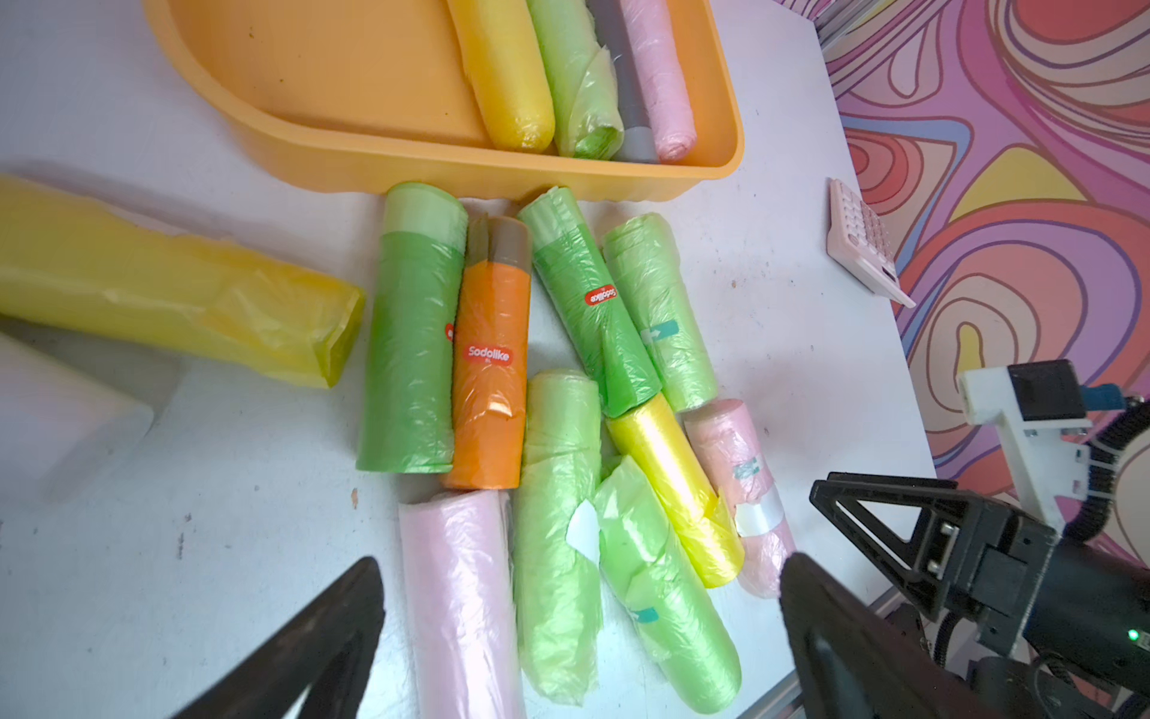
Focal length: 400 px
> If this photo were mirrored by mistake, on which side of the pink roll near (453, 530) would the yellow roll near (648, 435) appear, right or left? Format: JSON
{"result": "left"}
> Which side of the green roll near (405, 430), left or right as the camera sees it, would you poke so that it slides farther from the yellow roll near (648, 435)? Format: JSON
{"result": "right"}
